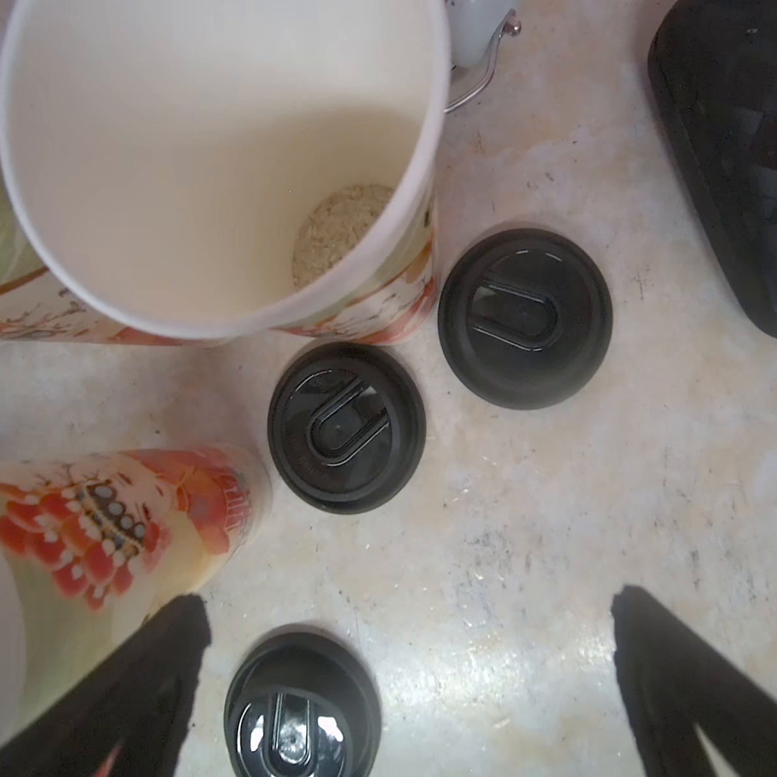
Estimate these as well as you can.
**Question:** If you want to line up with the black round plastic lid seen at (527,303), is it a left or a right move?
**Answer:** It's right for the black round plastic lid seen at (527,303).

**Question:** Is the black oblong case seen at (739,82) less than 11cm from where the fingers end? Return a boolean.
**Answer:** false

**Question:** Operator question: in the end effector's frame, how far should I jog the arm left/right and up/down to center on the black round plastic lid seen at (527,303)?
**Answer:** To line the gripper up with the black round plastic lid seen at (527,303) in its own frame, it should move 6.1cm right and 2.2cm up.

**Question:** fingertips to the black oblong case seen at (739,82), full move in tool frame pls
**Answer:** In the gripper's frame, the offset from the fingertips to the black oblong case seen at (739,82) is 14.7cm right, 11.3cm up and 16.7cm forward.

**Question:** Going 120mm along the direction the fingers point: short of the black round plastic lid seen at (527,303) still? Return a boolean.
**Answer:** true

